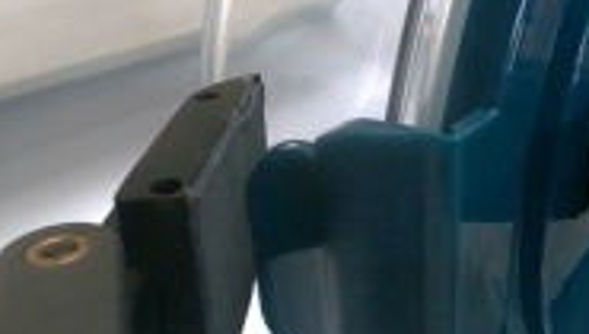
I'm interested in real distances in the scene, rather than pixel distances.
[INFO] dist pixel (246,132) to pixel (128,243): 26 mm.
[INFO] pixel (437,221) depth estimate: 81 mm.
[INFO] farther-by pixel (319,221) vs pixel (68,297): 23 mm.
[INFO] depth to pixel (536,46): 86 mm.
